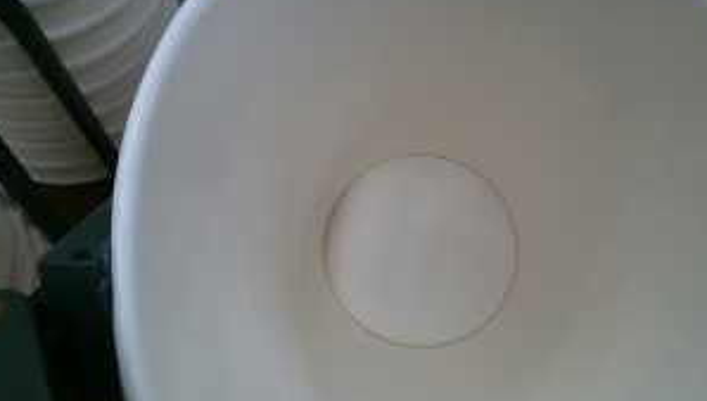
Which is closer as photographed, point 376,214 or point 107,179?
point 376,214

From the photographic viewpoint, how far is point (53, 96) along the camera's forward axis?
0.508ft

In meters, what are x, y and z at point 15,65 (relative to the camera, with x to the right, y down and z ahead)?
(-0.093, -0.037, 0.139)

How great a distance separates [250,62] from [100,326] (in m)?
0.04

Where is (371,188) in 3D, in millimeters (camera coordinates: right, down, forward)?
(5, -3, 141)

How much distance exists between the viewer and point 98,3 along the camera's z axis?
0.452 ft

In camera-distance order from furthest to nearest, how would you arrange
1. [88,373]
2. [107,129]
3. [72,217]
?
[72,217], [107,129], [88,373]

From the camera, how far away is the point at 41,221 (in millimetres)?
153

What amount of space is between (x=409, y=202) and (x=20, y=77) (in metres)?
0.12

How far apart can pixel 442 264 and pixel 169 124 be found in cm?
8.9

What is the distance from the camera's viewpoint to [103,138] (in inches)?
6.94

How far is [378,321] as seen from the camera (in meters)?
0.14

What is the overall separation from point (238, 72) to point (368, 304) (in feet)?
0.27

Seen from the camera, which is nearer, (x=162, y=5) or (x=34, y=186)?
(x=34, y=186)

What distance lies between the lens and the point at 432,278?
137 millimetres

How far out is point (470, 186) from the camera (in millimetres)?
137

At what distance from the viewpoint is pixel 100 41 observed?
148mm

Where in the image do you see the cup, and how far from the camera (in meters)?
(428,250), 0.137 meters
